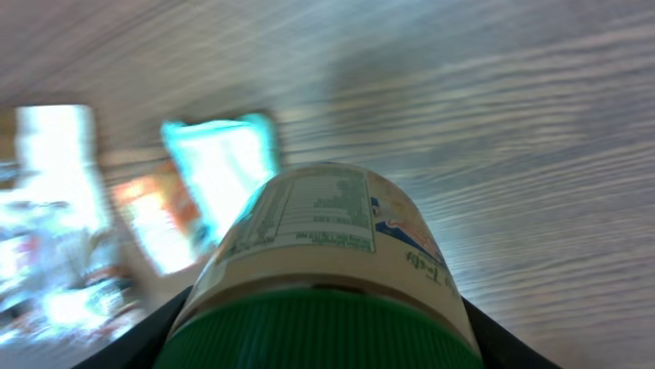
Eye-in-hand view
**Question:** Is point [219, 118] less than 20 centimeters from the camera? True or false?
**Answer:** False

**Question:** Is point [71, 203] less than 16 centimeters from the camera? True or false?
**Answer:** False

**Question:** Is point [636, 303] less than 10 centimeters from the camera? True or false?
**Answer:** False

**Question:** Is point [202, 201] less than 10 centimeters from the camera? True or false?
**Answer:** False

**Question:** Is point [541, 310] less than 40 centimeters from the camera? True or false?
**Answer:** True

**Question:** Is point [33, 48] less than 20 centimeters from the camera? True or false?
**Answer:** False

